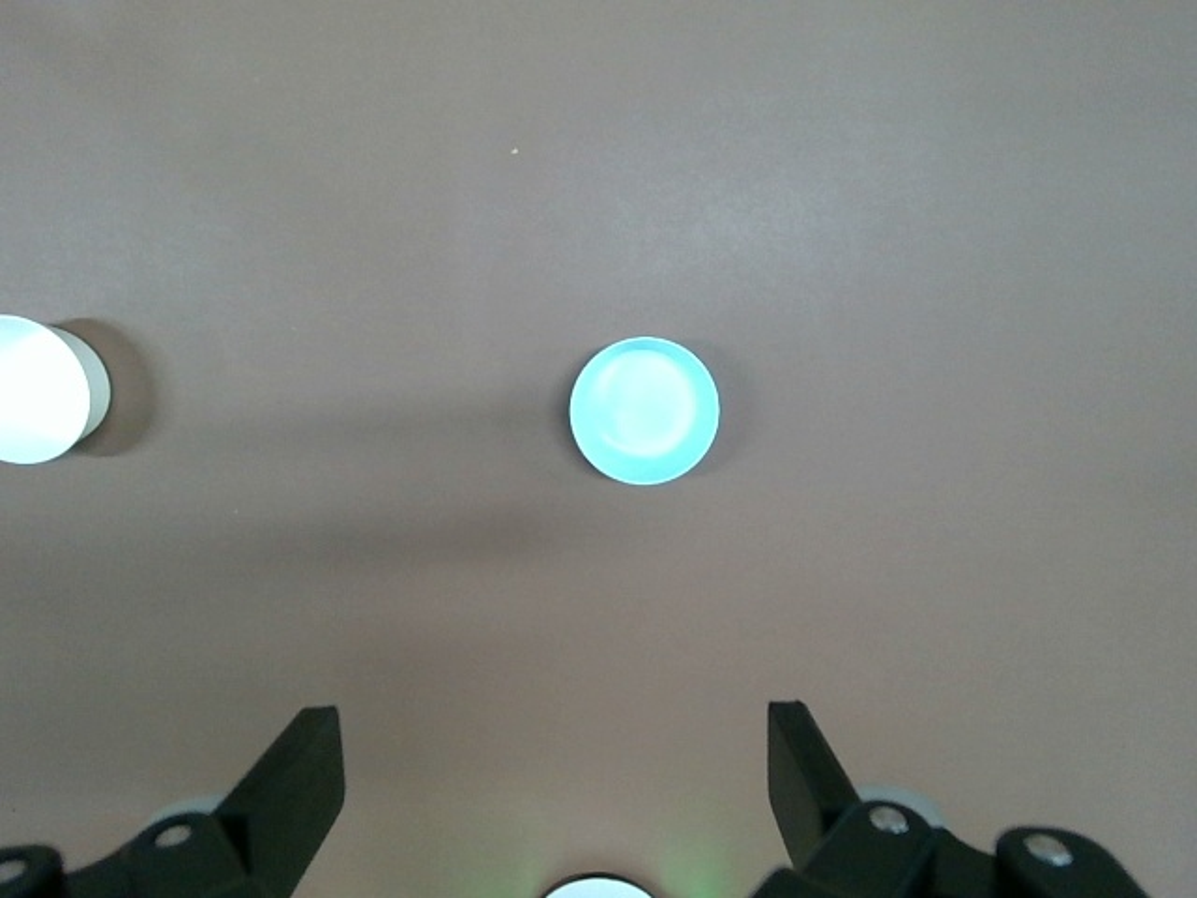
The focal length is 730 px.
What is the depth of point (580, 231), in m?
0.60
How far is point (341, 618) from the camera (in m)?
0.67
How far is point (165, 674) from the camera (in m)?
0.68
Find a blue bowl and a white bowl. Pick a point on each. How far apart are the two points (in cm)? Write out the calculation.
Blue bowl: at (644, 410), depth: about 61.5 cm
White bowl: at (42, 388), depth: about 57.3 cm
Gap in the image plane: about 48.4 cm
Depth gap = 61.5 - 57.3 = 4.2 cm
Straight-line distance = sqrt(gap in the image plane^2 + depth gap^2) = sqrt(48.4^2 + 4.2^2) = 48.6 cm
